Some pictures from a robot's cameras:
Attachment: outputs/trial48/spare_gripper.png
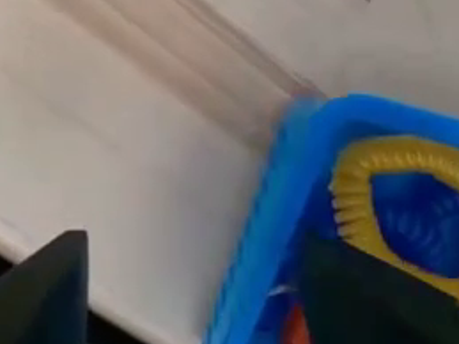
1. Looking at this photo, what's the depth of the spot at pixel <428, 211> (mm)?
180
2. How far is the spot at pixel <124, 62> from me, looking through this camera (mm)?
154
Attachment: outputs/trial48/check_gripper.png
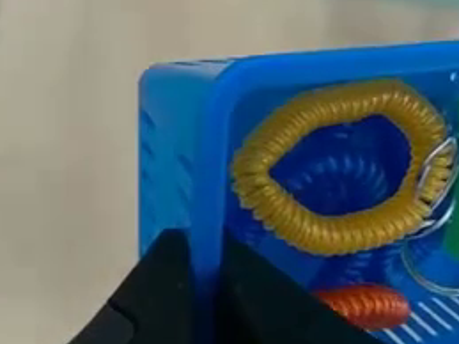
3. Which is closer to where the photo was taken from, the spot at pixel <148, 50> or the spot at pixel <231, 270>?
spot at pixel <231, 270>
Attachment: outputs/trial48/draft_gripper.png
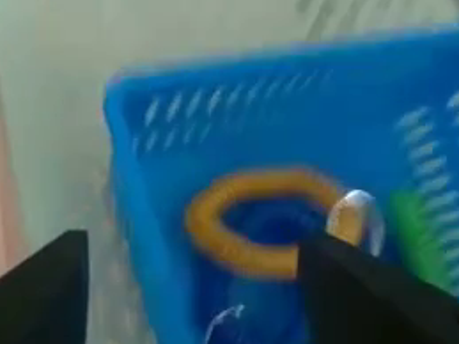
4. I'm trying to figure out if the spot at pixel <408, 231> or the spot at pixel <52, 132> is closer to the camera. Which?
spot at pixel <52, 132>
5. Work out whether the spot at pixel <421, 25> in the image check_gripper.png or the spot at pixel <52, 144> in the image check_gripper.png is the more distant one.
spot at pixel <421, 25> in the image check_gripper.png
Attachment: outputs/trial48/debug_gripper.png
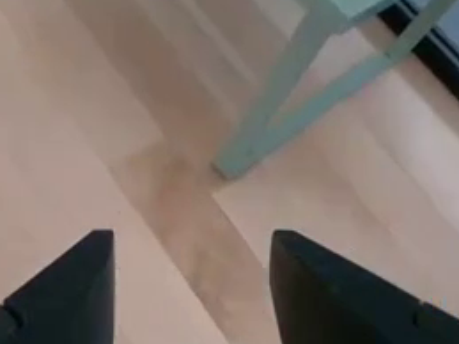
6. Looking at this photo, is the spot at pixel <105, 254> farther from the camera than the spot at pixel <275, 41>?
no
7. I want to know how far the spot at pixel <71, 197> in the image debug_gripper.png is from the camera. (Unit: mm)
327
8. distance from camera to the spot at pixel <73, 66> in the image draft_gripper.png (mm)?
202
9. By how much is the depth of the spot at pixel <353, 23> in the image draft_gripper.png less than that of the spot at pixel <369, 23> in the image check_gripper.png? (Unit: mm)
190
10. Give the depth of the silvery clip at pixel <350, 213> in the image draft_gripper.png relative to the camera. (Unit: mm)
202
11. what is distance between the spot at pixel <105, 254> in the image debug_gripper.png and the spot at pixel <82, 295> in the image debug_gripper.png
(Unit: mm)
16
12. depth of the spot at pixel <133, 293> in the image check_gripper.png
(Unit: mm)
76
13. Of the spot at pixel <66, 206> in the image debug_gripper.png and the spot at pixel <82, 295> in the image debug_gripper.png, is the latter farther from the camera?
no
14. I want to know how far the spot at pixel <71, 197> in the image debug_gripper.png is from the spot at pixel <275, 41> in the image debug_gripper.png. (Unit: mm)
210
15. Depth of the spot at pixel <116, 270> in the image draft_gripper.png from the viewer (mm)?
190
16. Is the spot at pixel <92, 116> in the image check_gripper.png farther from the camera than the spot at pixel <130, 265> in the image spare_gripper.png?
yes
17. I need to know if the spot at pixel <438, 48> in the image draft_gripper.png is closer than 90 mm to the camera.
no
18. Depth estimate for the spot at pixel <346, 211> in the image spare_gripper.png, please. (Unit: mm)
159
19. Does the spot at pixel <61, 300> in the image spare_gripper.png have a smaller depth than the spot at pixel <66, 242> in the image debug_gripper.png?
yes
